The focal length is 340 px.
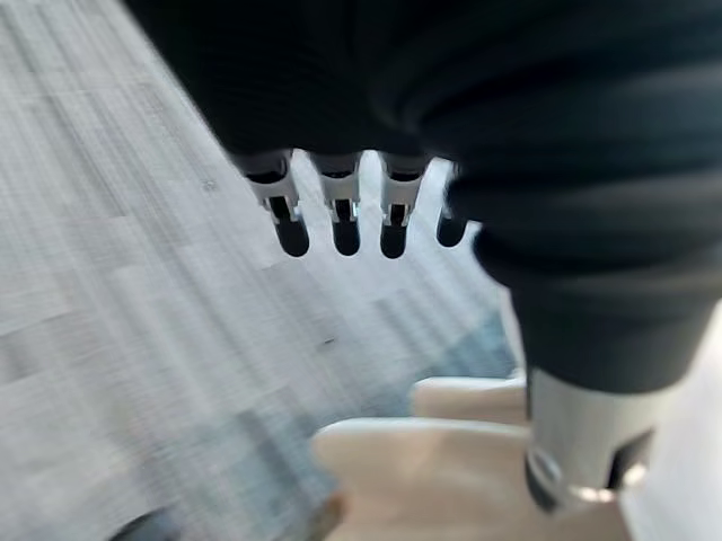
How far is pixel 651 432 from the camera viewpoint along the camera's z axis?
0.074 metres

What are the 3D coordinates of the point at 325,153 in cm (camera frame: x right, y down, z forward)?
(-1.2, -3.4, 9.2)

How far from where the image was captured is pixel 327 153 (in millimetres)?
92

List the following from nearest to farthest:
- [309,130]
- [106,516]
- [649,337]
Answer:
[649,337], [309,130], [106,516]

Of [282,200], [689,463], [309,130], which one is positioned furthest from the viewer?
[689,463]

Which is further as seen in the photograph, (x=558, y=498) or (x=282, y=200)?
(x=282, y=200)

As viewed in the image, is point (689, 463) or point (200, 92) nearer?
point (200, 92)

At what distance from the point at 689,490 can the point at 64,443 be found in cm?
61.0

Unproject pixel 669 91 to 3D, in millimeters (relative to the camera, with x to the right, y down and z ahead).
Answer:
(38, -24, 43)

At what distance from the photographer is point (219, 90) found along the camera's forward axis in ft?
0.245

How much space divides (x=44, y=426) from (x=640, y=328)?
2.009ft

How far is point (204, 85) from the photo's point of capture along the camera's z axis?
0.243 feet

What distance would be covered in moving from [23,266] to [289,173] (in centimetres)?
57.8

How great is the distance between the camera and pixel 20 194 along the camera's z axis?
517 millimetres

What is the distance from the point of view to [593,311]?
0.199 feet

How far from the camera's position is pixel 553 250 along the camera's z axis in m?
0.060

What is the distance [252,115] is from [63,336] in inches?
22.22

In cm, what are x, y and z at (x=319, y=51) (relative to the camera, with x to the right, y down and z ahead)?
(-0.9, -4.2, 6.2)

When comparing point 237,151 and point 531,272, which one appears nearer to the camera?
point 531,272

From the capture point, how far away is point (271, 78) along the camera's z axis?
70 mm

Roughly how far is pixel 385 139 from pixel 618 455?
9.1 centimetres

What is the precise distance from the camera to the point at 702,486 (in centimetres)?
16.6

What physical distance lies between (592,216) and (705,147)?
1.6cm
